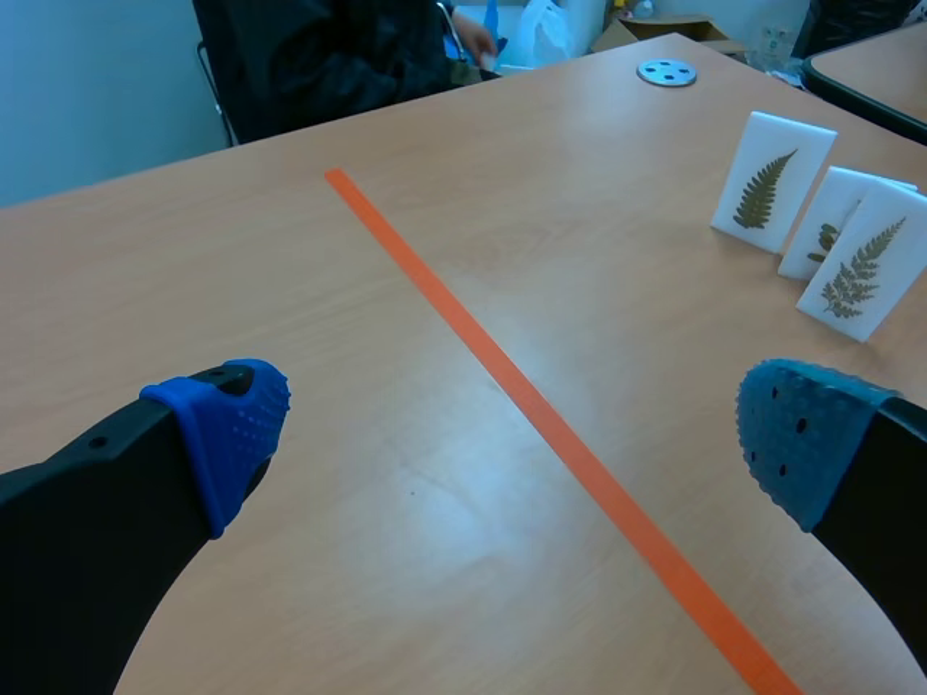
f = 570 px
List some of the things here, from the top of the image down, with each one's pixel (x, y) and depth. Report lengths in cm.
1. cardboard box: [698, 28]; 194.5 cm
2. white card with fern: [777, 161]; 45.4 cm
3. white card with fern: [842, 190]; 41.5 cm
4. white card with fern: [879, 254]; 39.0 cm
5. orange tape strip: [729, 634]; 29.2 cm

